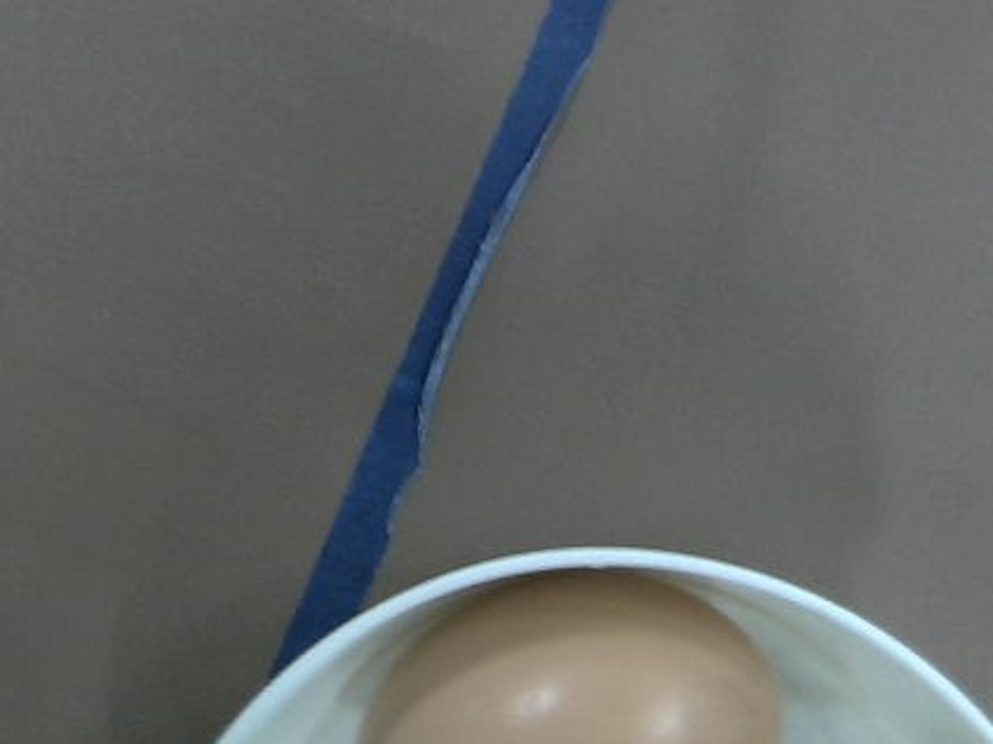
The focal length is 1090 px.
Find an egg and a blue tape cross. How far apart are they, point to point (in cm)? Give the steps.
Egg: at (564, 679), depth ~ 15.0 cm
Blue tape cross: at (357, 545), depth ~ 18.2 cm
Offset across the image ~ 3.4 cm
Depth offset = 18.2 - 15.0 = 3.2 cm
Straight-line distance = sqrt(offset across the image**2 + depth offset**2) = sqrt(3.4**2 + 3.2**2) = 4.7 cm
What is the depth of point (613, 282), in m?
0.185
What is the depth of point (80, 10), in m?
0.192
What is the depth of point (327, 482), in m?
0.183
